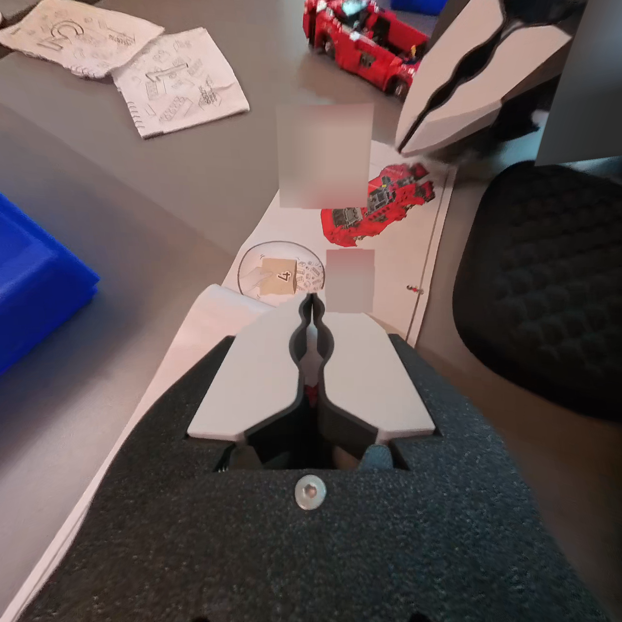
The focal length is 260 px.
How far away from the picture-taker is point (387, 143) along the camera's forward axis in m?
0.227

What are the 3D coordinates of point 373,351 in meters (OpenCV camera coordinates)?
(0.021, 0.014, 0.088)

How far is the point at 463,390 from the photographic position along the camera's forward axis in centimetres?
15.4

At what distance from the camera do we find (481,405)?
0.496 feet

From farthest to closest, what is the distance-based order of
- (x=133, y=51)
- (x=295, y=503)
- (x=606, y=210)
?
(x=133, y=51) > (x=606, y=210) > (x=295, y=503)

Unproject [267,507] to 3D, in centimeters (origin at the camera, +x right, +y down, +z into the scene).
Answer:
(-0.8, 3.6, 4.8)

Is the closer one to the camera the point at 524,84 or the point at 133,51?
the point at 524,84

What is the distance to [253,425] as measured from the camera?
6.6cm

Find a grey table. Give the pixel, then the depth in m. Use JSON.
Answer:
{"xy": [141, 208], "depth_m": 0.188}

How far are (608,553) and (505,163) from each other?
26.6 centimetres

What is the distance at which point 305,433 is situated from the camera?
13.4cm

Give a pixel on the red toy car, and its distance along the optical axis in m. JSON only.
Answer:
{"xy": [360, 37], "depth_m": 0.235}

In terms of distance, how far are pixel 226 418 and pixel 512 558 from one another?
0.201ft

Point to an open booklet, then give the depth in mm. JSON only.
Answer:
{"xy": [397, 269], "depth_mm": 179}

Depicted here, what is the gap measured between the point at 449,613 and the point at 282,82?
34.0 centimetres

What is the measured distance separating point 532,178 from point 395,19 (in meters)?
0.207

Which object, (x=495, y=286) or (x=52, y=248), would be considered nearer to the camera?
(x=52, y=248)

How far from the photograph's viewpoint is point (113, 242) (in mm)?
176

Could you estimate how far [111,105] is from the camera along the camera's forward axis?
0.225m

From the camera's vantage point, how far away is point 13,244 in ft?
0.556
